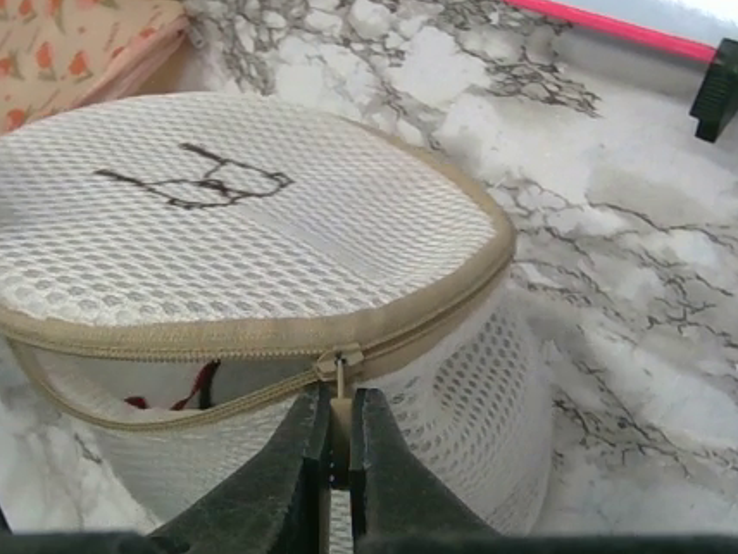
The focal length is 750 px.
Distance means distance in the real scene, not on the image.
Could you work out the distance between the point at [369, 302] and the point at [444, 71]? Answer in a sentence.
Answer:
The Euclidean distance from the point at [369, 302] to the point at [444, 71] measures 28 cm.
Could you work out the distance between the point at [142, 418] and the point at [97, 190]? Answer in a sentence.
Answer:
The Euclidean distance from the point at [142, 418] to the point at [97, 190] measures 6 cm.
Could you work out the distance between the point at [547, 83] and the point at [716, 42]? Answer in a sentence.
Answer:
The Euclidean distance from the point at [547, 83] to the point at [716, 42] measures 9 cm.
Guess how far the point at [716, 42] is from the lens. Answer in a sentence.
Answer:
The distance from the camera to the point at [716, 42] is 29 cm.
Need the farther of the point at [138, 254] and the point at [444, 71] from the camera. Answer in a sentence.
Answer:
Of the point at [138, 254] and the point at [444, 71], the camera is farther from the point at [444, 71].
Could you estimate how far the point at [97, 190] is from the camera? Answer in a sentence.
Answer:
The distance between the camera and the point at [97, 190] comes out to 18 cm.
